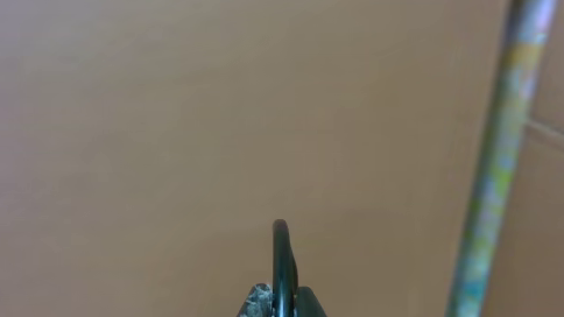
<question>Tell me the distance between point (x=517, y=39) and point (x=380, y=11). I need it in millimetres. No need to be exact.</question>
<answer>216</answer>
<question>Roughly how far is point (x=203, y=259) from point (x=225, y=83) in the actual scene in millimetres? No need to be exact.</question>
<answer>205</answer>
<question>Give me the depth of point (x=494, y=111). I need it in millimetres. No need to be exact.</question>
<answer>528</answer>
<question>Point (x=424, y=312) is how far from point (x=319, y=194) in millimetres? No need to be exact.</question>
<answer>346</answer>
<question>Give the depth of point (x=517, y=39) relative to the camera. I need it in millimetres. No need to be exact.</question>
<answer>464</answer>
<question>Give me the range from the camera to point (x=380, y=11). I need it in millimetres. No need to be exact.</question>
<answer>376</answer>
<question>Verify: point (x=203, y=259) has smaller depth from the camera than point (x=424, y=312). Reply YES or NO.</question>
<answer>YES</answer>
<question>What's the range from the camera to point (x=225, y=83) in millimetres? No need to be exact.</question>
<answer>359</answer>
